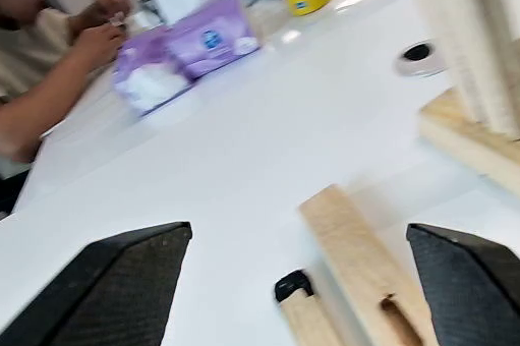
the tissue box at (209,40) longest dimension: 0.116 m
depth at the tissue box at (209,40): 0.434 m
